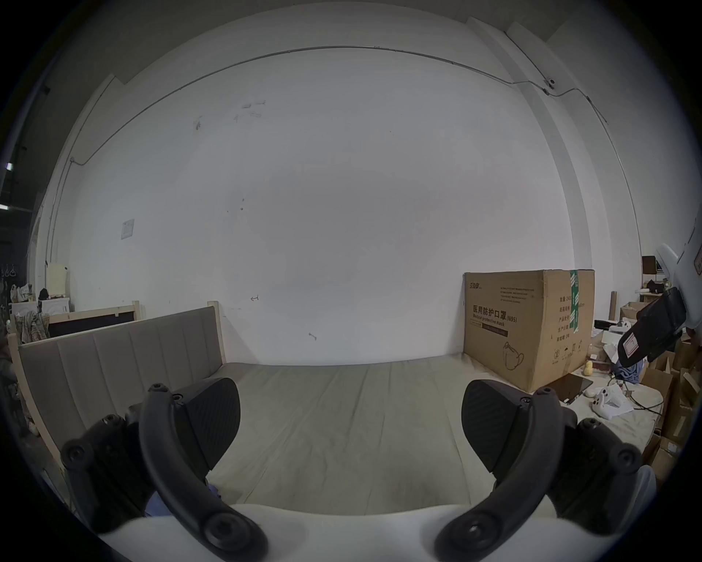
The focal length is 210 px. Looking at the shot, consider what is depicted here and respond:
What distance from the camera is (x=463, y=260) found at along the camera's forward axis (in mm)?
1162

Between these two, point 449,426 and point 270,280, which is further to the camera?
point 270,280

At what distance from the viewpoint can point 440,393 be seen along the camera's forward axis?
725 millimetres

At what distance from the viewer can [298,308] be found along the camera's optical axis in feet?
3.73

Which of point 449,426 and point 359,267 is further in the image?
point 359,267

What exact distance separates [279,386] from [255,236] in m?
0.83

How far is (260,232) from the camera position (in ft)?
3.69

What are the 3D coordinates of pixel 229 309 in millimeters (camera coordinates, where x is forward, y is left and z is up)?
(1122, 743, -169)

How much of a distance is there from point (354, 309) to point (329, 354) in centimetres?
29.6

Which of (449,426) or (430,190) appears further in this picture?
(430,190)

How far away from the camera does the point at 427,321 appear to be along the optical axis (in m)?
1.16

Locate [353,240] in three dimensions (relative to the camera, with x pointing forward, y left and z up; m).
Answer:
(1.143, -0.009, 0.233)

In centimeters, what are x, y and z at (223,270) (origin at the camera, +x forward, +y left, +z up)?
(111.8, 78.1, 7.0)

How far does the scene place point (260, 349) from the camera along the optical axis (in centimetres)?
113.0

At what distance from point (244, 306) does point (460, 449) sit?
1.23 m

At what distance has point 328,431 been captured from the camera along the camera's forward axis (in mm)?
542

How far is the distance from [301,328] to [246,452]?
2.507ft

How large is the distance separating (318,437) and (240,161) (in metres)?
1.55

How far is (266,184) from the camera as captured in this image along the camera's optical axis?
112.2 centimetres

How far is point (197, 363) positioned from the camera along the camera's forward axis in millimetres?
814

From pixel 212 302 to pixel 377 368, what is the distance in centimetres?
104.4
